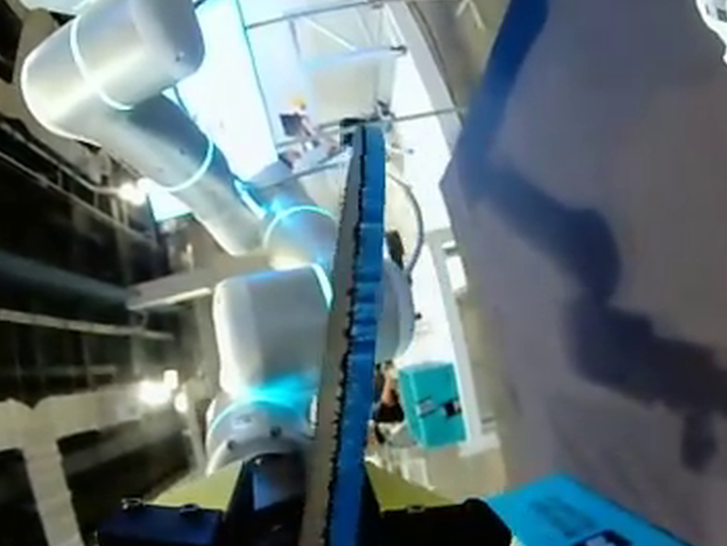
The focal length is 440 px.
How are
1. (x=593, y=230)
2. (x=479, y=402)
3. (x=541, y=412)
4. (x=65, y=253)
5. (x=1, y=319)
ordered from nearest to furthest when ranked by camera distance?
(x=593, y=230) → (x=541, y=412) → (x=479, y=402) → (x=1, y=319) → (x=65, y=253)

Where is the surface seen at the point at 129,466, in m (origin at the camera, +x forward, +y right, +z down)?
(5.605, -3.563, 3.006)

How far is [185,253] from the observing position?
7.121 metres

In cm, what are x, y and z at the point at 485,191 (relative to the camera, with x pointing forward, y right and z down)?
(75.6, 22.0, -14.6)

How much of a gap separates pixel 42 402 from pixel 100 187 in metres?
3.653

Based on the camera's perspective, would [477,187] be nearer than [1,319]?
Yes

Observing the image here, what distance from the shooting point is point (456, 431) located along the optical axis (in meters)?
1.436

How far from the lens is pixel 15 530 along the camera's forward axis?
10.695ft

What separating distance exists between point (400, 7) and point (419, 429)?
9.166ft

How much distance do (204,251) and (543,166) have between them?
7167mm

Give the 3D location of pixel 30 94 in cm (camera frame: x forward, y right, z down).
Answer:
(31.3, -31.9, -18.6)

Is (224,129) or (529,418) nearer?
(529,418)

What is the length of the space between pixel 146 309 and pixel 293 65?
5477 mm

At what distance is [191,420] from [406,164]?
6283 millimetres

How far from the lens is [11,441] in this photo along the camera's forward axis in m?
3.684

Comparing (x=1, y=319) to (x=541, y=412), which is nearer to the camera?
(x=541, y=412)

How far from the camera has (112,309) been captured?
19.930ft

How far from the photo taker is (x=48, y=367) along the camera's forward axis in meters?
4.602

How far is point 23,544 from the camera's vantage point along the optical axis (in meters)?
3.287

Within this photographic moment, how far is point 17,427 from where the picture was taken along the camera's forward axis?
3833 mm

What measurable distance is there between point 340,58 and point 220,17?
4.444 ft

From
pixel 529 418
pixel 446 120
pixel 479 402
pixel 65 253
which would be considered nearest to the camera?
pixel 529 418

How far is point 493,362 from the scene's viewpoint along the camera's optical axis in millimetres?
895
